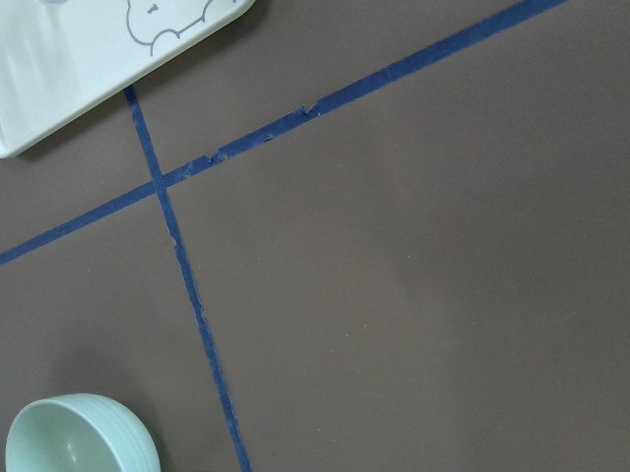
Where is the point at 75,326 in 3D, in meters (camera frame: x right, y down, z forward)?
(-0.209, 0.080, 0.395)

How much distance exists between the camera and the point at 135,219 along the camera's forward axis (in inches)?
13.97

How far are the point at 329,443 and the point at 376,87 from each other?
0.764 ft

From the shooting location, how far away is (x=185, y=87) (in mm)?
324

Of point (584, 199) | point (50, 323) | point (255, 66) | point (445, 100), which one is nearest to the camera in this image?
point (584, 199)

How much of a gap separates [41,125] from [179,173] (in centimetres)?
14.7

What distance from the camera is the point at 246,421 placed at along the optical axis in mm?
331

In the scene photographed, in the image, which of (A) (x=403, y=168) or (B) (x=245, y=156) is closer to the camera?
(A) (x=403, y=168)

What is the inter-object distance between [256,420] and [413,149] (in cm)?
21.8

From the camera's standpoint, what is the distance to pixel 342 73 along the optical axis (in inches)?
10.93

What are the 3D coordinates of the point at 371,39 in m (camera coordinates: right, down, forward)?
(0.033, -0.115, 0.269)

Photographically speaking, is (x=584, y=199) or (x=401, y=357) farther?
(x=401, y=357)

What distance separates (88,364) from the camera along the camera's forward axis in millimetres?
392

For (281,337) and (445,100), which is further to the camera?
(281,337)

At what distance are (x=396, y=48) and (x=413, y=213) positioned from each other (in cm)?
9.6

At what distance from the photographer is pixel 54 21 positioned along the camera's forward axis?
0.367 m

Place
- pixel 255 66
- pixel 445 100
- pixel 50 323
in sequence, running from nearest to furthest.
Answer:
pixel 445 100
pixel 255 66
pixel 50 323

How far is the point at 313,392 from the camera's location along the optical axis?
1.007 feet

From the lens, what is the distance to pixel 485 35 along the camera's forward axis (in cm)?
24.4

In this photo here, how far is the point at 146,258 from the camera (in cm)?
35.5

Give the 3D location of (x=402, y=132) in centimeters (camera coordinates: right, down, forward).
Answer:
(5.0, -6.0, 26.7)

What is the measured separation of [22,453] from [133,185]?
0.781ft

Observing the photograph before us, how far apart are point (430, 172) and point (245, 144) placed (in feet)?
0.412
